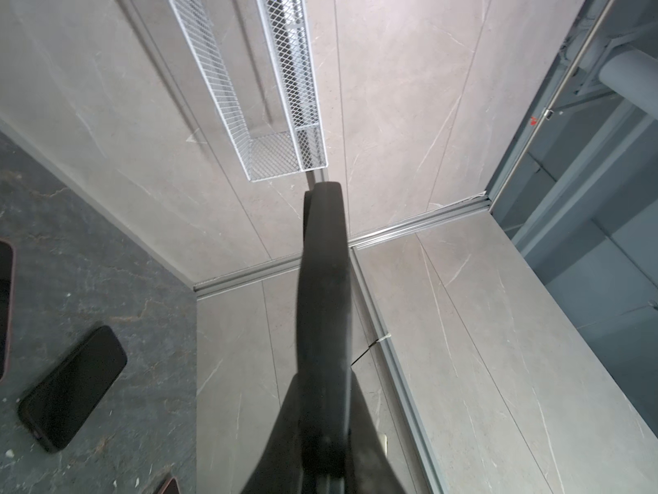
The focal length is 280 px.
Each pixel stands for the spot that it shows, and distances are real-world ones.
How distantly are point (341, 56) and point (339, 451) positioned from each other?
1.641ft

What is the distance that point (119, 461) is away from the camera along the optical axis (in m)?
0.414

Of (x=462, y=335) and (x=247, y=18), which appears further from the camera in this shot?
(x=462, y=335)

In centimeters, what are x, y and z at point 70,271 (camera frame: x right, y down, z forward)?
(-38.5, 3.4, 40.7)

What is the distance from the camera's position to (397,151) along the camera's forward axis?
2.084 feet

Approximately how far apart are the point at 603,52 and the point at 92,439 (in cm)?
232.7

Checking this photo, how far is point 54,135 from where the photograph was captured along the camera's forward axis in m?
0.406

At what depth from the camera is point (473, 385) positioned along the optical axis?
2.184ft

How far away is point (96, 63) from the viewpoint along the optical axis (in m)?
0.354

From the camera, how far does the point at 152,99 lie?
408 mm

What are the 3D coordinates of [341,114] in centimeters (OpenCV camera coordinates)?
(2.5, -23.7, 52.0)

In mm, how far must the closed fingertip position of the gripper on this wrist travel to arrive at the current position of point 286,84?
439

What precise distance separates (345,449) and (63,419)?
46.0 centimetres

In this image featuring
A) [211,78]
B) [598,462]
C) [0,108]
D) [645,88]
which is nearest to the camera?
[211,78]

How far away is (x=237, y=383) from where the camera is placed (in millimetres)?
729

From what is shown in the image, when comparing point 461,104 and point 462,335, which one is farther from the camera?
point 462,335

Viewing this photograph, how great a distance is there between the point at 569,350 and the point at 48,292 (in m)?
1.011

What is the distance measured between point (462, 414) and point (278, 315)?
1.660 feet

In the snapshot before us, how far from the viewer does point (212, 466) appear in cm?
64.7

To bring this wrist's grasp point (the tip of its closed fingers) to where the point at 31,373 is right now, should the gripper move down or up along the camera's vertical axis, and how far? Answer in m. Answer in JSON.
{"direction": "down", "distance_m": 0.093}

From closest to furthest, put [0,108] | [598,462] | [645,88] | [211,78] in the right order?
[211,78], [0,108], [598,462], [645,88]

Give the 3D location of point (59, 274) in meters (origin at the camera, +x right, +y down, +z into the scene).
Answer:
(-0.384, 0.037, 0.387)

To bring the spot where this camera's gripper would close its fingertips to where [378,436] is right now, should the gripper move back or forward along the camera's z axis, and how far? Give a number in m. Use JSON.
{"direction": "back", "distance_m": 0.029}

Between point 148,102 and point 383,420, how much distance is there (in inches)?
29.28

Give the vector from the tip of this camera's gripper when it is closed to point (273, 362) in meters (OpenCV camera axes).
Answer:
(-0.147, 0.238, 0.648)

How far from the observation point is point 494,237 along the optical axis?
0.847m

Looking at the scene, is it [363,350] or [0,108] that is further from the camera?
[363,350]
